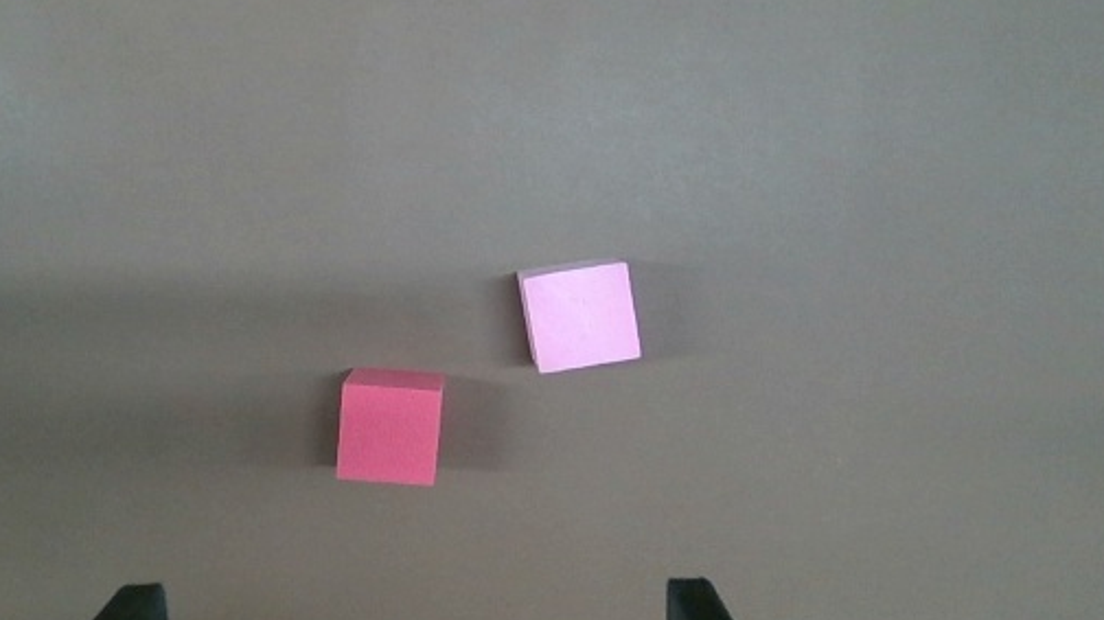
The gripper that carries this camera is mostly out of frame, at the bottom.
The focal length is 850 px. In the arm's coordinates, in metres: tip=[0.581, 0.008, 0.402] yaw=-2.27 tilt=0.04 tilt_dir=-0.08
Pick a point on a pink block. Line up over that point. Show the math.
Pink block: at (391, 410)
Spot straight below the gripper: (470, 324)
Error right in the image ≈ -0.047 m
Error up in the image ≈ -0.043 m
Image right, in the arm's axes = (cos(yaw), sin(yaw)) = (cos(-2.27), sin(-2.27)) = (-0.644, -0.765)
Image up, in the arm's axes = (-sin(yaw), cos(yaw)) = (0.765, -0.644)
Move = error right * image right + error up * image up = -0.047 * (-0.644, -0.765) + (-0.043) * (0.765, -0.644) = (-0.003, 0.064) m
New position = tip + move = (0.581, 0.008) + (-0.003, 0.064) = (0.578, 0.072) m
Distance to move = sqrt((-0.003)^2 + 0.064^2) = 0.064 m
Lined up before the move (within 0.02 m)? 0.064 >= 0.02, so no
